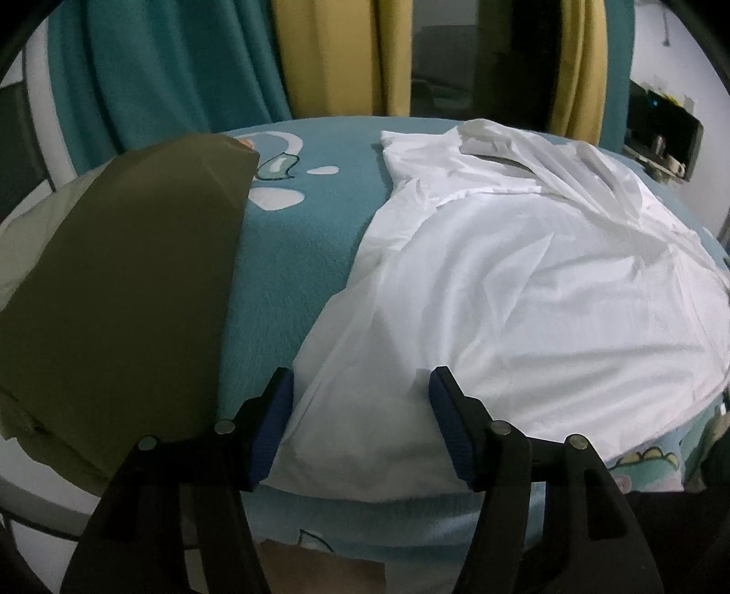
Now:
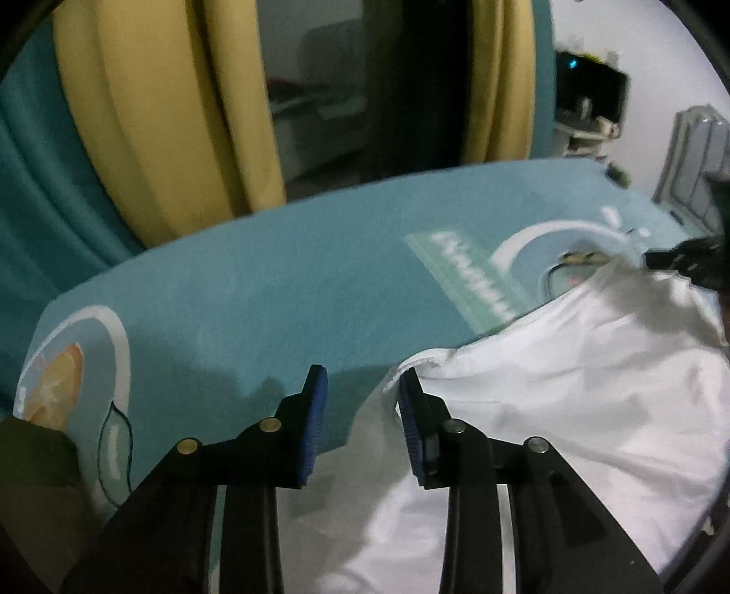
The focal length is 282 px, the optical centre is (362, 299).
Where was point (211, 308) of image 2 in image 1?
[365, 128]
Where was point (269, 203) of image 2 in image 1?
[401, 115]
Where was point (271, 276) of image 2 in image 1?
[403, 126]
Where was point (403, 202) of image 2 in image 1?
hidden
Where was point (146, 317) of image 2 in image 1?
[315, 128]
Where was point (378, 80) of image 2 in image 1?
[484, 75]
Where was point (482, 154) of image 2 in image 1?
hidden
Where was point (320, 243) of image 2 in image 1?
[433, 124]
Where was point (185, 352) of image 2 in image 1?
[347, 135]
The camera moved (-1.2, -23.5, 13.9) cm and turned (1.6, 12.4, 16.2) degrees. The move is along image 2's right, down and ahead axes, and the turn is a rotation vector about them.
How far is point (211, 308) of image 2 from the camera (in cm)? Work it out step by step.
Same point in image 1: (365, 128)
Lens distortion: too large to triangulate
Depth by eye: about 21.9 cm
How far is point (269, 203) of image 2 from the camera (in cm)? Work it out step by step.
Same point in image 1: (401, 115)
Lens distortion: too large to triangulate
Depth by eye: about 34.2 cm
